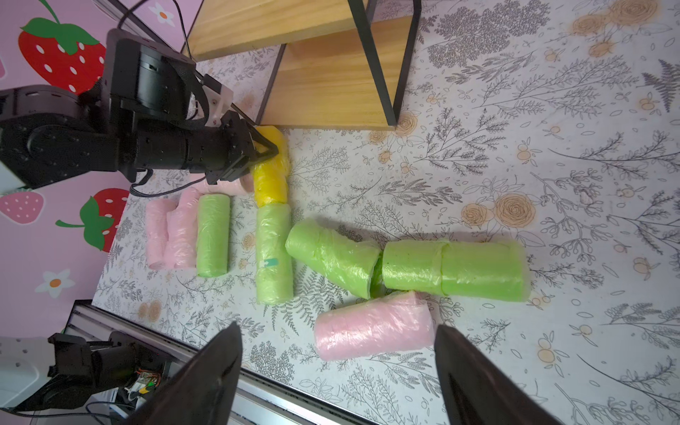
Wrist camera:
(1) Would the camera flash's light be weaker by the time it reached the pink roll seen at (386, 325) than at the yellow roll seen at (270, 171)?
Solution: no
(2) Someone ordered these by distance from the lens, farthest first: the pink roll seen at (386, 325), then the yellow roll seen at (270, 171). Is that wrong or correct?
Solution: wrong
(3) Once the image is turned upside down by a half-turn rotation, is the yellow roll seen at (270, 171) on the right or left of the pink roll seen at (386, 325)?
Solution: right
